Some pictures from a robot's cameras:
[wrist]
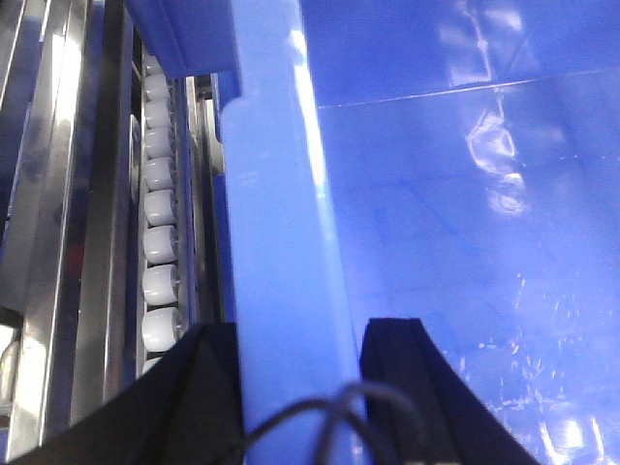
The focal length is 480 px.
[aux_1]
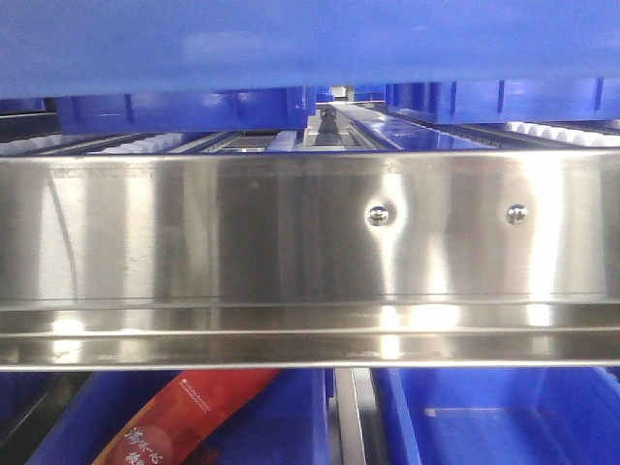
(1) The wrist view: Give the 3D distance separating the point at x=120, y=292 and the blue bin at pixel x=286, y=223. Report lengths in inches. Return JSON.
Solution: {"answer_in": 12.4}
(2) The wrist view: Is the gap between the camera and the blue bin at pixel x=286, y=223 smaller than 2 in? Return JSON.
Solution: {"answer": false}
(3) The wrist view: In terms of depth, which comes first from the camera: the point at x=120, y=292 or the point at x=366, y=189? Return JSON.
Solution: {"answer": "point at x=366, y=189"}
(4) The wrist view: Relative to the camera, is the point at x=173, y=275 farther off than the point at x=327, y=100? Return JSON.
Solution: {"answer": true}
